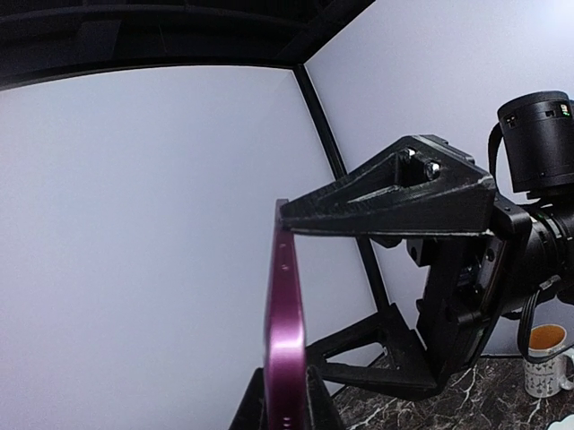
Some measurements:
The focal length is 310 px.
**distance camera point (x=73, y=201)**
Around 51.4cm

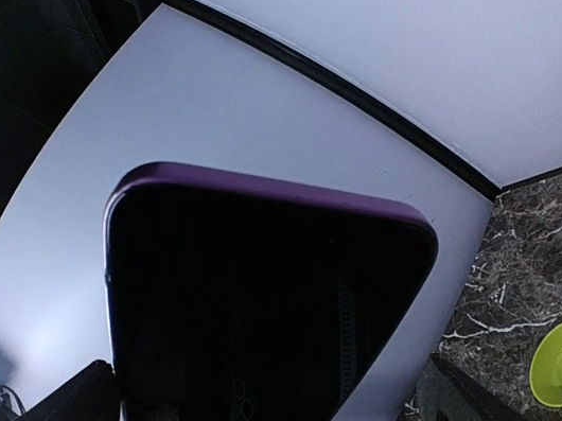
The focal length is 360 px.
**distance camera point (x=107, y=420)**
Around 8.6cm

